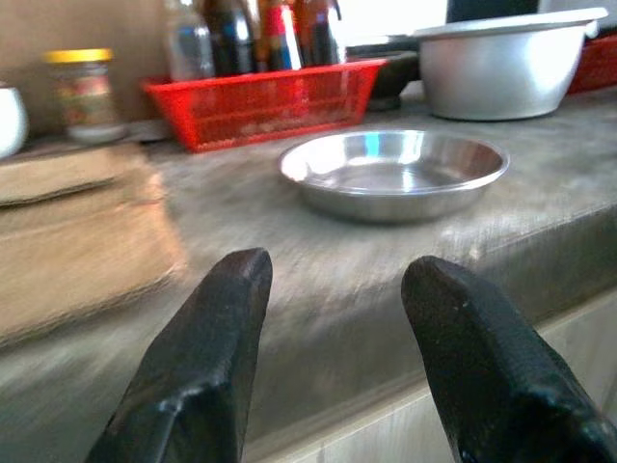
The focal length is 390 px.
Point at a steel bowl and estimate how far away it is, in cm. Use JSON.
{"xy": [390, 176], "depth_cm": 32.7}
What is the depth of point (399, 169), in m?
0.338
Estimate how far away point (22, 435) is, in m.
0.145
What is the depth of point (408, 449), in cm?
26.3
